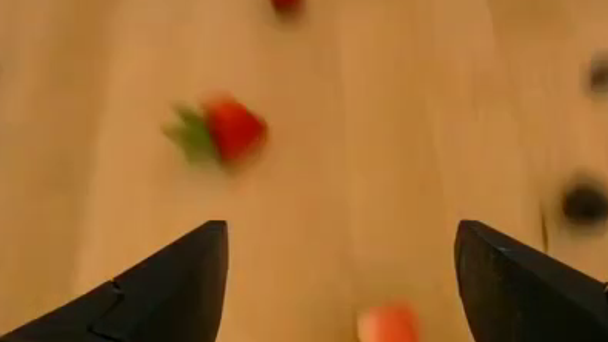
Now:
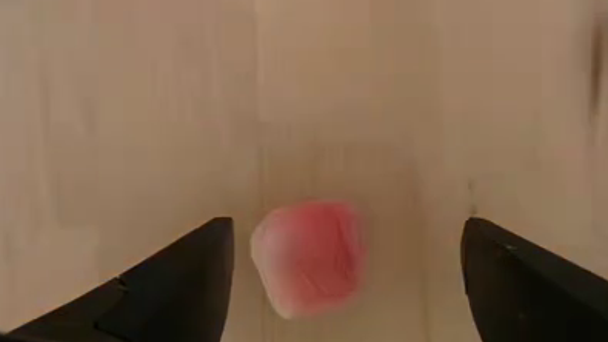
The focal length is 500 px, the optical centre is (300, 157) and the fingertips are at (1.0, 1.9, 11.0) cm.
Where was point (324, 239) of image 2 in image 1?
[400, 326]
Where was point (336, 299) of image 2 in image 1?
out of view
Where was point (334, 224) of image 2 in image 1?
[403, 314]
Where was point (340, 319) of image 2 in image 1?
out of view
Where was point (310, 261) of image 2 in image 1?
[392, 339]
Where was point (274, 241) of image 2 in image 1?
[372, 326]
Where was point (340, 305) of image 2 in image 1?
out of view
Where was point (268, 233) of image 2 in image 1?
[367, 321]
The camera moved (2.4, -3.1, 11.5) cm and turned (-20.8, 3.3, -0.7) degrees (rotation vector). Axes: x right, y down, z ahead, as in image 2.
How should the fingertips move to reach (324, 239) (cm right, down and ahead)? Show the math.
Same point in image 1: (400, 326)
Lens distortion: small
Without the rotation = (400, 326) rotated by (20.8, -3.3, 0.7) degrees = (365, 139)
Parallax in y = 139 - 239 = -100 px
Pixels from centre = 139 - 157 = -18 px
Depth = (focal length * move down - pixels from centre * move ahead) / parallax = (500 * (-3.1) - (-18) * 11.5) / (-100) = (-1550 - (-207)) / (-100) = -1343 / (-100) = 13.4 cm
Right of the camera = (x - centre x) * depth / focal length = (324 - 300) * 13.4 / 500 = 0.6 cm
Down from the camera = (y - centre y) * depth / focal length = (239 - 157) * 13.4 / 500 = 2.2 cm
Offset = (right, down, depth) - fingertips = (0.6, 2.2, 13.4) - (1.0, 1.9, 11.0) = (-0.4, 0.3, 2.4) cm
Between the fingers? no
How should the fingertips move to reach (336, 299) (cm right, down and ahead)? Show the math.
Same point in image 1: out of view, so can't triangulate
Depth ≈ 13.2 cm
Right of the camera = (x - centre x) * depth / focal length = (336 - 300) * 13.2 / 500 = 1.0 cm
Down from the camera = (y - centre y) * depth / focal length = (299 - 157) * 13.2 / 500 = 3.7 cm
Offset = (right, down, depth) - fingertips = (1.0, 3.7, 13.2) - (1.0, 1.9, 11.0) = (0.0, 1.8, 2.2) cm
Between the fingers? no
